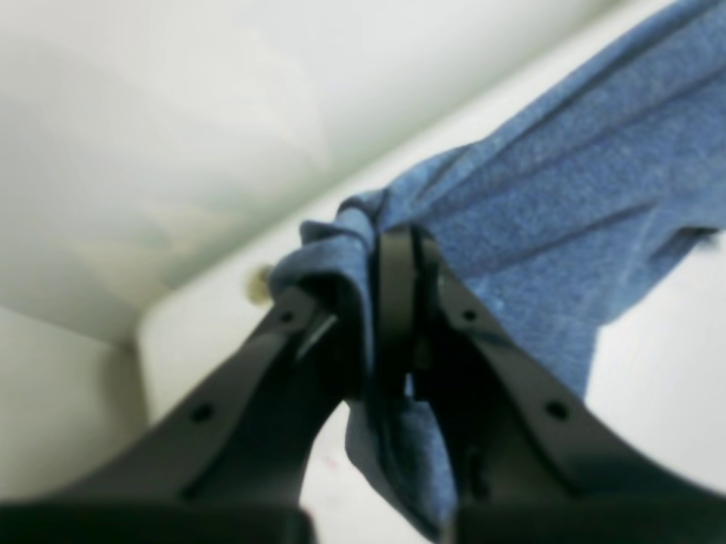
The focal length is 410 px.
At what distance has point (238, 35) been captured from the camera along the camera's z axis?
48.2 centimetres

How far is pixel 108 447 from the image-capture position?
0.664 metres

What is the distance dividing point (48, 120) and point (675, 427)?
0.742 meters

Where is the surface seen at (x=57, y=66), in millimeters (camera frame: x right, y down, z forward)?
(-329, -222, 458)

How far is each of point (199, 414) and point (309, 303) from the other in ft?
0.114

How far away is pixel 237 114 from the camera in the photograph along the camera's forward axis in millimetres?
551

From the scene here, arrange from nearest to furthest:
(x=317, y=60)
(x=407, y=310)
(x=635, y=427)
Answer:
(x=407, y=310) < (x=635, y=427) < (x=317, y=60)

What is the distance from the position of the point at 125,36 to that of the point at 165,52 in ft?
0.129

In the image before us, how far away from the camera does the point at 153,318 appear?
72.5cm

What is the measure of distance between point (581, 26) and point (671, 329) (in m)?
0.484

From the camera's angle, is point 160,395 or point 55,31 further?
point 160,395

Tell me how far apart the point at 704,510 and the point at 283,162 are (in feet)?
2.097

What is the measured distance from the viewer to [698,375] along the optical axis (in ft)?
1.227

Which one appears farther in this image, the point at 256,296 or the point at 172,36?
the point at 256,296

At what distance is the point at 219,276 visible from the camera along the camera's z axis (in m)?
0.705

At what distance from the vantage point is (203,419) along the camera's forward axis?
2.55 inches

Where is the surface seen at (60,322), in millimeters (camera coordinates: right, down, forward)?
(-515, 86, 725)

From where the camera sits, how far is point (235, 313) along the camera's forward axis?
65.3cm

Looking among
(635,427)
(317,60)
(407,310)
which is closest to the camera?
(407,310)

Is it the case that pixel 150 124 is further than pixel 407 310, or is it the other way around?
pixel 150 124

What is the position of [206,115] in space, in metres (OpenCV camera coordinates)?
(-0.201, -0.202, 0.540)

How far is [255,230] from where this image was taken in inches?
27.85

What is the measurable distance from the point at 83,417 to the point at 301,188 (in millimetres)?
504
